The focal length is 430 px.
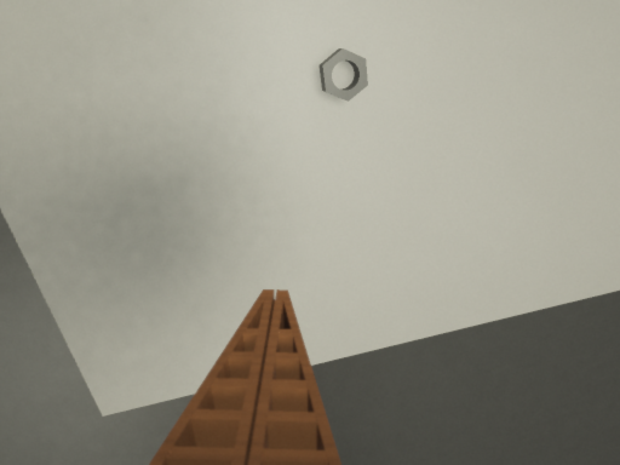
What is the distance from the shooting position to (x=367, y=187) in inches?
14.53

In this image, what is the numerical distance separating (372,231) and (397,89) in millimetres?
122

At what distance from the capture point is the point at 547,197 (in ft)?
1.306

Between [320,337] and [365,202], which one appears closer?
[365,202]

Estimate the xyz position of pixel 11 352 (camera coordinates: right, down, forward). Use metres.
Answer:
(-0.848, 0.342, 1.230)

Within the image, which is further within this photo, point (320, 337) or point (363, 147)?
point (320, 337)

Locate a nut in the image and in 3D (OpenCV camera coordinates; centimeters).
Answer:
(357, 74), at (3.6, -11.8, 32.3)

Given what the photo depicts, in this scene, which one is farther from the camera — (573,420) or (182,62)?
(573,420)

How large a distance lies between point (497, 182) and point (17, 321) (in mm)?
1302

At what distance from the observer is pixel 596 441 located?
1.737 m

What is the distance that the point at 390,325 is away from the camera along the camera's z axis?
426 millimetres

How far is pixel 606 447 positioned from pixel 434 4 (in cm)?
209.4

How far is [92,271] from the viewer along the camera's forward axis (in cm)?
36.2

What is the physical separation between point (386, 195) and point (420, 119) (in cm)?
6.8

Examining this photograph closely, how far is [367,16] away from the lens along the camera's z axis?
0.320 metres

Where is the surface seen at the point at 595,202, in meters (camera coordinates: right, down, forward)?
(0.268, -0.028, 0.407)

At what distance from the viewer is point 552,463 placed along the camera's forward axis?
1748 mm

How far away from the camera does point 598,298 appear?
4.804 ft
